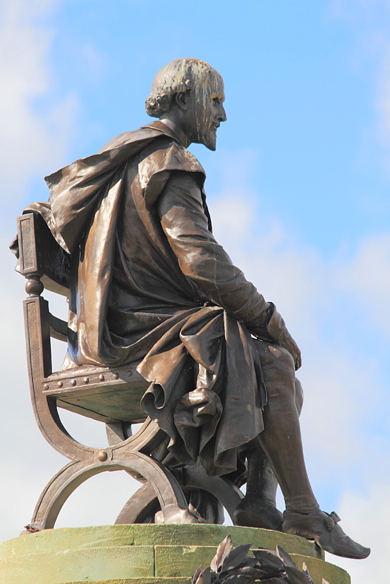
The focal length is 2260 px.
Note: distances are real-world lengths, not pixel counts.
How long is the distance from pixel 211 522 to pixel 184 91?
3.05 m

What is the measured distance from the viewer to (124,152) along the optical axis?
46.5ft

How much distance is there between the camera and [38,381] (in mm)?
13883

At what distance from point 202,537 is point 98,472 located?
5.14 ft

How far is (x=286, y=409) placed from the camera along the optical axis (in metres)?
13.6

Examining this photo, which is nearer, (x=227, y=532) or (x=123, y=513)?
(x=227, y=532)

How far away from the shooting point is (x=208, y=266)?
44.5 ft

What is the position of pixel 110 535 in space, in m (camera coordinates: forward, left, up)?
(11.91, 0.44, -1.29)

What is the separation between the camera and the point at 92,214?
1419 centimetres

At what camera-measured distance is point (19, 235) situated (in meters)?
14.4

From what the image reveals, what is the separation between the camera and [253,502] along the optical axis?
14359 millimetres

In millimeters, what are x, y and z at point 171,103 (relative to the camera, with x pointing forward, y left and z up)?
(14844, 155, 1242)

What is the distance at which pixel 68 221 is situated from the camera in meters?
14.1

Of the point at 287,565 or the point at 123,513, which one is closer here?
the point at 287,565

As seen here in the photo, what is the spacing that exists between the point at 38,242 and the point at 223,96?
5.45ft

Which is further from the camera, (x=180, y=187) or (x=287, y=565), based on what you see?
(x=180, y=187)

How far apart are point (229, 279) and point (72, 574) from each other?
8.22ft

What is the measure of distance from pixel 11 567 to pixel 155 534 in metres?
0.87

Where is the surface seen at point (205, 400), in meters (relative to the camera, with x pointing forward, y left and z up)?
(12.79, -0.06, -0.61)

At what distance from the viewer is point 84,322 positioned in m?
13.9

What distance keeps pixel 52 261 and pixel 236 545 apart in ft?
10.5
